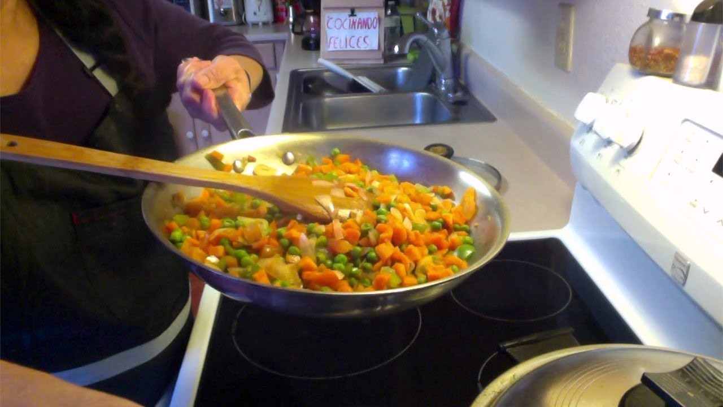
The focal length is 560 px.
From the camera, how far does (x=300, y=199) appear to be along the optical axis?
0.81 meters

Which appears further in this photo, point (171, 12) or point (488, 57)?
point (488, 57)

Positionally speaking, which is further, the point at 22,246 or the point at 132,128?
the point at 132,128

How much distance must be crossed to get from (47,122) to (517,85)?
1136 mm

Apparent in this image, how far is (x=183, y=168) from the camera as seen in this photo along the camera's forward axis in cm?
74

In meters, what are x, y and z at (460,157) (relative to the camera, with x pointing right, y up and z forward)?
(0.23, 0.11, 1.30)

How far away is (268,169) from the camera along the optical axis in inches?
37.1

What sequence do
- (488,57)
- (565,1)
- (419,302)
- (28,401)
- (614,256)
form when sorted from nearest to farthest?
(28,401) → (419,302) → (614,256) → (565,1) → (488,57)

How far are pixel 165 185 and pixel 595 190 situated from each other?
626mm

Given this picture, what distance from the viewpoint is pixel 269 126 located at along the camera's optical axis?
152 centimetres

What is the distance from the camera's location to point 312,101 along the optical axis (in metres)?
1.84

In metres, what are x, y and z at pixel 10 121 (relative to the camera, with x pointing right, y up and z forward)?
(-0.56, 0.13, 0.88)

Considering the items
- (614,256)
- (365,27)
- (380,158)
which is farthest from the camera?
(365,27)

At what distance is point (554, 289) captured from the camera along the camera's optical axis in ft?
2.86

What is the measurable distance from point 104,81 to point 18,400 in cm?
73

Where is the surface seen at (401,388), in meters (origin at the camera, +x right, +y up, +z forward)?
(0.05, -0.23, 0.68)

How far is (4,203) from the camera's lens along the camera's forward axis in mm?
873

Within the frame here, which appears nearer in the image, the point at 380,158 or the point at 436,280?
the point at 436,280

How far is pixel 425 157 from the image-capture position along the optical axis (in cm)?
96

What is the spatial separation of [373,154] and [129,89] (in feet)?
1.65

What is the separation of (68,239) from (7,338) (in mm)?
194

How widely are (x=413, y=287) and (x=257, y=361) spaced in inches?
10.6

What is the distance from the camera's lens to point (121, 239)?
3.37ft
